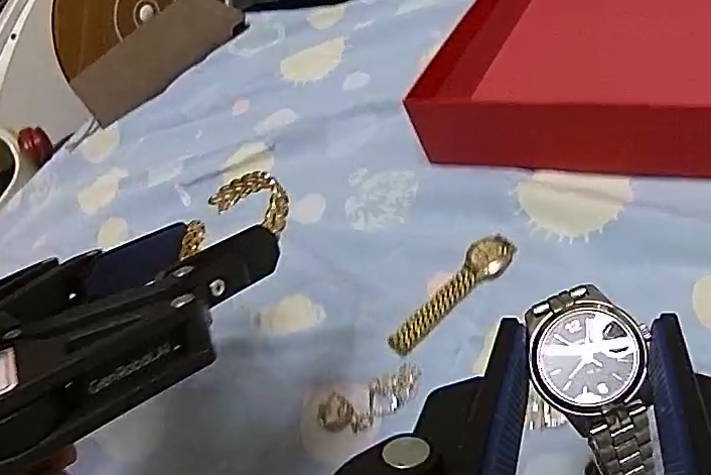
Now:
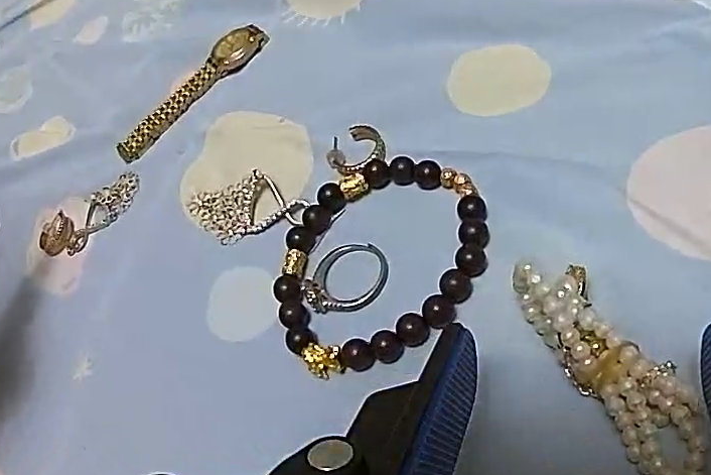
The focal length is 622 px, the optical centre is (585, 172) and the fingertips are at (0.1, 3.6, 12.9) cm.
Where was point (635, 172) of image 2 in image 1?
out of view
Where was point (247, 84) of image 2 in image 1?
[504, 290]
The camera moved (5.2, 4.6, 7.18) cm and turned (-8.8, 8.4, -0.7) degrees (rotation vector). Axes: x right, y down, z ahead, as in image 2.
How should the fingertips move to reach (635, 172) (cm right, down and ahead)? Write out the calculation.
Match in image 1: out of view, so can't triangulate
Estimated depth ≈ 17.4 cm
Right of the camera = (x - centre x) · depth / focal length = (635 - 585) · 17.4 / 622 = 1.4 cm
Down from the camera = (y - centre y) · depth / focal length = (172 - 172) · 17.4 / 622 = 0.0 cm
From the fingertips = (right, down, depth) - fingertips = (1.4, 0.0, 17.4) - (0.1, 3.6, 12.9) = (1.3, -3.6, 4.5) cm
Between the fingers? no
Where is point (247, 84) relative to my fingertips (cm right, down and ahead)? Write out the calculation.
Match in image 1: (504, 290)
Lens distortion: too large to triangulate
Estimated depth ≈ 21.2 cm
Right of the camera ≈ -13.0 cm
Down from the camera ≈ -3.4 cm
From the fingertips = (right, down, depth) - fingertips = (-13.0, -3.4, 21.2) - (0.1, 3.6, 12.9) = (-13.1, -7.0, 8.3) cm
Between the fingers? no
